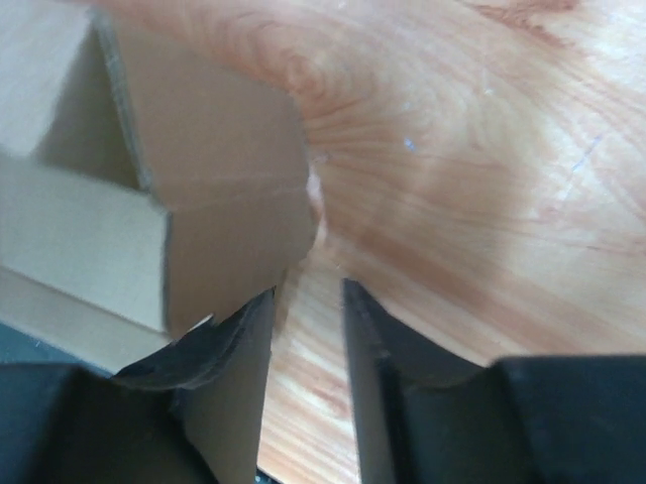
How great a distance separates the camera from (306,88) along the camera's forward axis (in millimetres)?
135

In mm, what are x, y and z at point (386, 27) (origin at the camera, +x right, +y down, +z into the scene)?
(18, -60, 121)

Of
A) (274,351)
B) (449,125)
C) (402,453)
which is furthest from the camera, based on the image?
(274,351)

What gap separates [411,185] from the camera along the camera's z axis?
5.23 inches

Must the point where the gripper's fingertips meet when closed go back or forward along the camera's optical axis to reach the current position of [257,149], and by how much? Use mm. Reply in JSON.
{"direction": "back", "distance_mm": 33}

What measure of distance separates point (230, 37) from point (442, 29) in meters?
0.066

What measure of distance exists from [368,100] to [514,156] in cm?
4.4

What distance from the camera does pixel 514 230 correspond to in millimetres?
127

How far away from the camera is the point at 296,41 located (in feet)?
0.431

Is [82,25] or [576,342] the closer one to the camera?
[82,25]

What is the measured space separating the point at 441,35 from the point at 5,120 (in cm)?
10.4

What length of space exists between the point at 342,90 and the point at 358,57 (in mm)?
10

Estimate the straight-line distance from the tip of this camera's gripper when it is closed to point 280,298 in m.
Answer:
0.016

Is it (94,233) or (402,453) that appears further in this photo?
(94,233)

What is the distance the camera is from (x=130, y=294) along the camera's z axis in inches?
7.10

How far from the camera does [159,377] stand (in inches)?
2.70

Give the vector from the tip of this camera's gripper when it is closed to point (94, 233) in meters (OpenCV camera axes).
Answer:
(-0.085, -0.021, 0.028)

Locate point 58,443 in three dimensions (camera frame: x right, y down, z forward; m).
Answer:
(-0.019, 0.014, 0.030)

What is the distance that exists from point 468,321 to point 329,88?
0.086 metres

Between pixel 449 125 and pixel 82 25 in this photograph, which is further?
pixel 449 125

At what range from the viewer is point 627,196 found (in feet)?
0.375

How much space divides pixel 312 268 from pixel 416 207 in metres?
0.043

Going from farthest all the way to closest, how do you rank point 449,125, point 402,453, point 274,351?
point 274,351
point 449,125
point 402,453

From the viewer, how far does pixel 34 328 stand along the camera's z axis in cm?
20.1

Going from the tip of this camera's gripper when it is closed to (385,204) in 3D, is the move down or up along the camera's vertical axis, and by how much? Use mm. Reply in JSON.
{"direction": "up", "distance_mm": 29}

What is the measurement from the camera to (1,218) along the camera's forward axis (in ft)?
0.618

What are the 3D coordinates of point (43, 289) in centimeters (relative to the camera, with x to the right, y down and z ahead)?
(-12.9, 2.2, 19.5)
